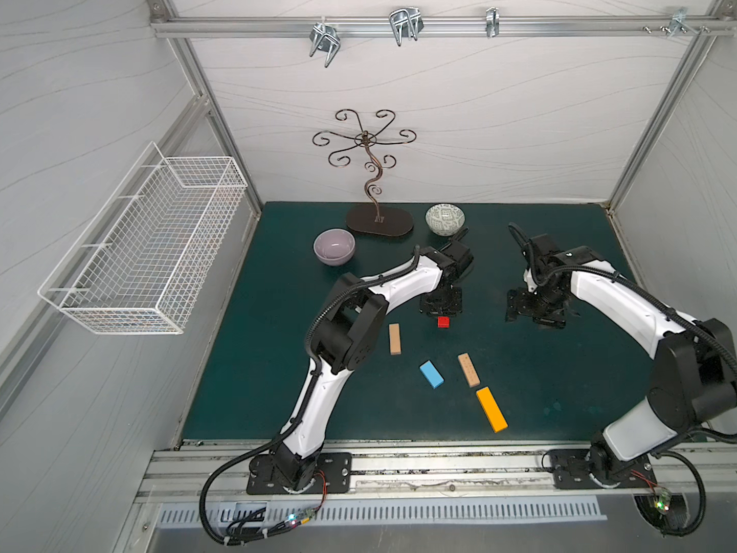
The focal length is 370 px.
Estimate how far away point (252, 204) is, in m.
1.225
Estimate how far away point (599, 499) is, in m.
0.722
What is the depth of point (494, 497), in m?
0.728
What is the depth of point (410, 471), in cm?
76.4
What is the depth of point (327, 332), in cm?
58.1
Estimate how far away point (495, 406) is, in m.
0.828
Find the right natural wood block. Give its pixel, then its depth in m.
(472, 379), 0.864 m
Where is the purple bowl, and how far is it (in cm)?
(334, 246), 109.1 cm
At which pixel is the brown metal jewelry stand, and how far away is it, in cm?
(394, 221), 117.9 cm
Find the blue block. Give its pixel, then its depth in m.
(432, 375), 0.872 m
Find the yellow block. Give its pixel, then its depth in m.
(497, 422), 0.808 m
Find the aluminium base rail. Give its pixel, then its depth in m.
(392, 470), 0.764 m
